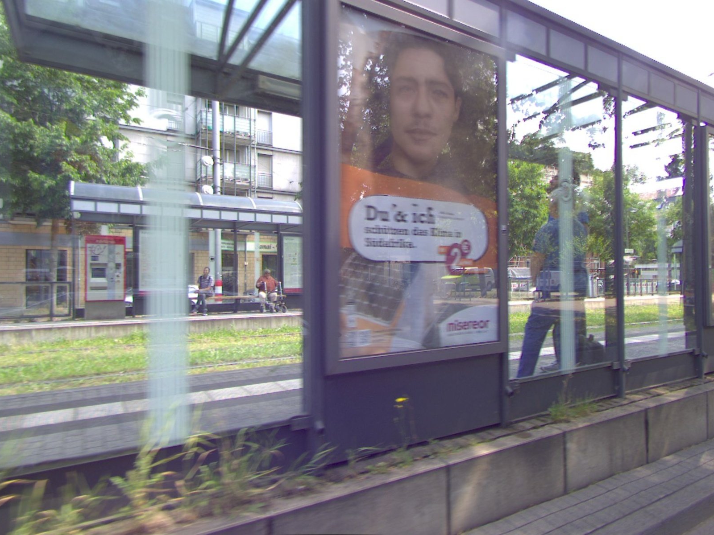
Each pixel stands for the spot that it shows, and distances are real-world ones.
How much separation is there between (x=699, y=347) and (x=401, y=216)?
3821mm

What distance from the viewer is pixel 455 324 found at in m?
2.71

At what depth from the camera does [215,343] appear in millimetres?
8122

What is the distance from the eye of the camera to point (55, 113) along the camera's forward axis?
1.62 metres

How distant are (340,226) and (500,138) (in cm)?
127

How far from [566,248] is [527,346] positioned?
0.82 m

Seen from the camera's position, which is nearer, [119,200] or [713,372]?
[713,372]

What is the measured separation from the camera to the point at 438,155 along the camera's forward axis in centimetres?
259

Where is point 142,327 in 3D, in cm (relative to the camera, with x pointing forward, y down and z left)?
(935, 125, 470)

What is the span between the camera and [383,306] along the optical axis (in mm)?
2416

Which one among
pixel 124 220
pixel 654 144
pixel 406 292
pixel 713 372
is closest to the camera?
pixel 406 292

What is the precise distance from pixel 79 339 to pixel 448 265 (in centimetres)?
853

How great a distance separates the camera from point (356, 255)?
89.6 inches

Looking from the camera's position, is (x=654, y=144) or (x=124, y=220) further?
(x=124, y=220)

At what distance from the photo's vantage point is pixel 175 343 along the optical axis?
27.6ft

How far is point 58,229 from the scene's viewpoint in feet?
73.4

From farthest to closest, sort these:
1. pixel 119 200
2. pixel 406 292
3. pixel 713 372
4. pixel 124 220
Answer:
pixel 124 220 → pixel 119 200 → pixel 713 372 → pixel 406 292

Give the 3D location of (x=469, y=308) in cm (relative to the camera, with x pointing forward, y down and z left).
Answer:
(277, 24, -69)

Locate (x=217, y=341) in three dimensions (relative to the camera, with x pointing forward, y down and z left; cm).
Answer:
(828, 137, 266)

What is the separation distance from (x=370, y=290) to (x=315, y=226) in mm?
475

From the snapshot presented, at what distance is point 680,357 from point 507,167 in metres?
2.95

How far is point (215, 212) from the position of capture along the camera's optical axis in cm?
1081

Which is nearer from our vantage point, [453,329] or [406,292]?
[406,292]
